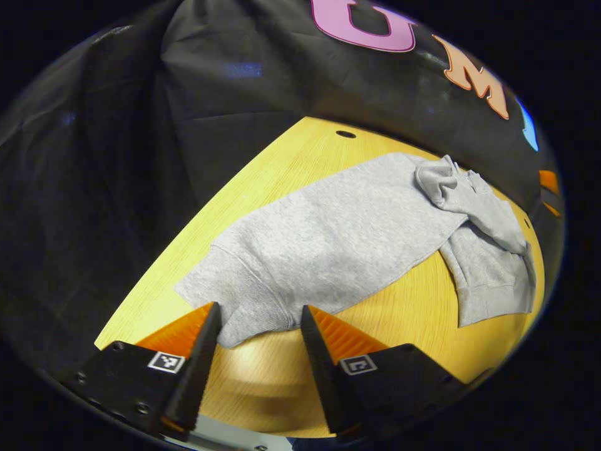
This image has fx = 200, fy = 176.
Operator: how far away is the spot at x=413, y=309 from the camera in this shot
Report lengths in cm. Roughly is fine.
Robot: 15 centimetres
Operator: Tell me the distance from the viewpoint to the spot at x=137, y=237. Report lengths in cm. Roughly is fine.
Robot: 40 centimetres
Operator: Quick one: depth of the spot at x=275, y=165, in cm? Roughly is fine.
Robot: 30 centimetres
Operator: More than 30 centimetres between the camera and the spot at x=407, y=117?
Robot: yep
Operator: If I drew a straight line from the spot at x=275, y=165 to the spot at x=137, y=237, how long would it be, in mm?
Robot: 429 millimetres
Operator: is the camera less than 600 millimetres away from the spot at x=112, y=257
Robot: yep
